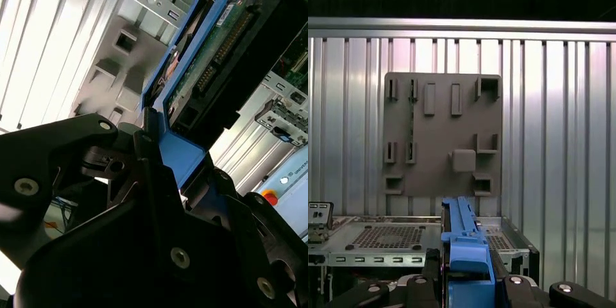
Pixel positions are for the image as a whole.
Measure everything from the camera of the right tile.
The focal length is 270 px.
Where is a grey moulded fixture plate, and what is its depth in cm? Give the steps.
Location: (443, 135)
Endpoints: (441, 195), (443, 74)
Apparent size = √((443 - 441)² + (195 - 74)²) = 121 px
True size ≈ 21.2 cm
Distance = focal length · true size / apparent size = 270 · 21.2 / 121 = 47.3 cm
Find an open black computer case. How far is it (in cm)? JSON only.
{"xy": [385, 236], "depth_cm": 36.6}
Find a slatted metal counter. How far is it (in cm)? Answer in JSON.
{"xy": [569, 118], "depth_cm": 48.7}
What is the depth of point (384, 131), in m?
0.472
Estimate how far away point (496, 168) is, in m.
0.477
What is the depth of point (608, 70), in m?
0.492
